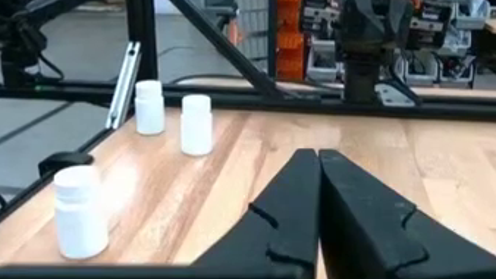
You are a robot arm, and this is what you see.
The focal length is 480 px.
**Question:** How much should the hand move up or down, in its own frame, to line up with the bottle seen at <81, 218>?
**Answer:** 18.6 cm down

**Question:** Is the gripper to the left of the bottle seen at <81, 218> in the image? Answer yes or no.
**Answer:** no

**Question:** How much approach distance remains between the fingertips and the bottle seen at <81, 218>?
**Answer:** roughly 23.5 cm

